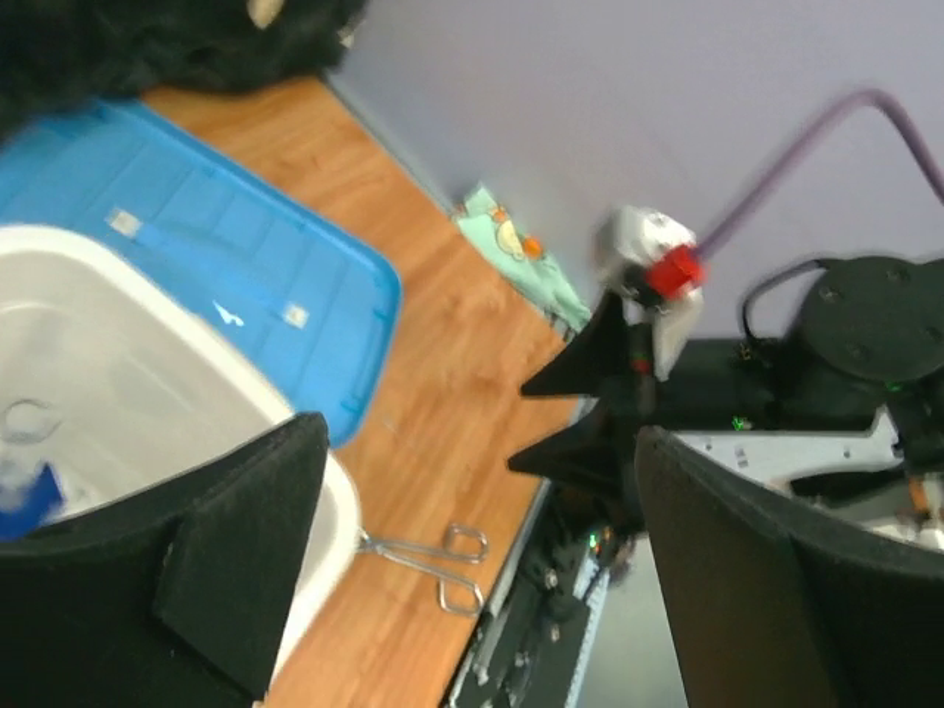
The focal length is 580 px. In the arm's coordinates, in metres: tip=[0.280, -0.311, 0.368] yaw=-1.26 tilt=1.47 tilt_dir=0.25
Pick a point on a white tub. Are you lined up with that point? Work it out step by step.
White tub: pixel (149, 394)
Going straight down, the gripper lands at: (197, 609)
Error right in the image ≈ -0.075 m
Error up in the image ≈ 0.093 m
Image right, in the arm's axes = (cos(yaw), sin(yaw)) = (cos(-1.26), sin(-1.26)) = (0.306, -0.952)
Image up, in the arm's axes = (-sin(yaw), cos(yaw)) = (0.952, 0.306)
Move = error right * image right + error up * image up = -0.075 * (0.306, -0.952) + 0.093 * (0.952, 0.306) = (0.066, 0.100) m
Target = tip + move = (0.280, -0.311) + (0.066, 0.100) = (0.346, -0.211) m
Length of the move = sqrt(0.066^2 + 0.100^2) = 0.120 m
Lined up (within 0.02 m)? 0.120 >= 0.02, so no
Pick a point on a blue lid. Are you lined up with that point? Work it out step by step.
Blue lid: pixel (306, 298)
Going straight down, the gripper lands at: (197, 609)
Error right in the image ≈ 0.021 m
Error up in the image ≈ 0.280 m
Image right, in the arm's axes = (cos(yaw), sin(yaw)) = (cos(-1.26), sin(-1.26)) = (0.306, -0.952)
Image up, in the arm's axes = (-sin(yaw), cos(yaw)) = (0.952, 0.306)
Move = error right * image right + error up * image up = 0.021 * (0.306, -0.952) + 0.280 * (0.952, 0.306) = (0.273, 0.066) m
Target = tip + move = (0.280, -0.311) + (0.273, 0.066) = (0.553, -0.245) m
Length of the move = sqrt(0.273^2 + 0.066^2) = 0.281 m
Lined up (within 0.02 m)? 0.281 >= 0.02, so no
